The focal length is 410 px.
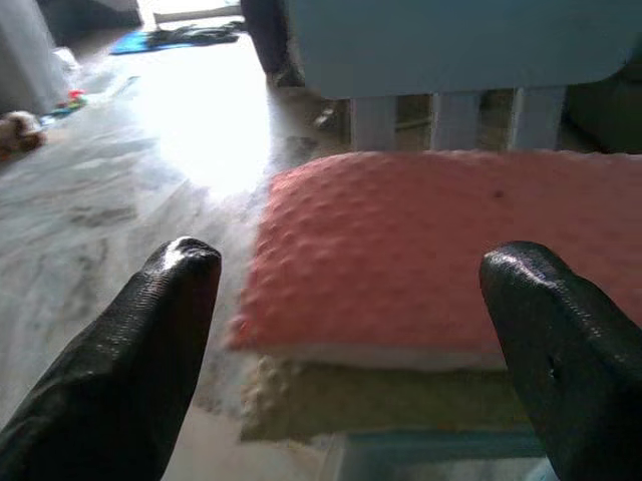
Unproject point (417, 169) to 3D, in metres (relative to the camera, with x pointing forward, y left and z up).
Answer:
(0.379, -0.084, 0.066)

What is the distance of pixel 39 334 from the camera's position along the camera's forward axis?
0.825 meters

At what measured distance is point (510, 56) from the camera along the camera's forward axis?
0.418 m

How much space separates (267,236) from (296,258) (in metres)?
0.043

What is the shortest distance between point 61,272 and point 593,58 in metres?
1.056

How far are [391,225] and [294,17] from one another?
0.231 meters

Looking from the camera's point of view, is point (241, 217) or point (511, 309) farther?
point (241, 217)

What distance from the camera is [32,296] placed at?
35.19 inches

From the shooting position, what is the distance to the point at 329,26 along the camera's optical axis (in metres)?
0.399

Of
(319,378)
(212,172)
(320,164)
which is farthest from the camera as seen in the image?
(212,172)

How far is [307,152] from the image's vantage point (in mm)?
1240

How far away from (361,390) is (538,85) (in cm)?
36.3

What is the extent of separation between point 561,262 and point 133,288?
0.278ft

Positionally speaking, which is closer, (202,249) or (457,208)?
(202,249)

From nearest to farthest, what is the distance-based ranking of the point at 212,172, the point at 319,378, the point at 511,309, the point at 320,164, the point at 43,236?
the point at 511,309 < the point at 319,378 < the point at 320,164 < the point at 43,236 < the point at 212,172

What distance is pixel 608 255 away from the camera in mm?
295

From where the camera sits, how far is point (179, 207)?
108.3 cm

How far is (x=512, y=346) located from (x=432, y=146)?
1.370ft

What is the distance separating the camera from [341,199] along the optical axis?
0.355 m

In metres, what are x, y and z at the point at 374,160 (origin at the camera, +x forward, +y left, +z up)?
(0.397, -0.046, 0.078)

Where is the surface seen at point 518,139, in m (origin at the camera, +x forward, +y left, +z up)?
(0.468, -0.219, 0.117)

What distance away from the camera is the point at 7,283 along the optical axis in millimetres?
924
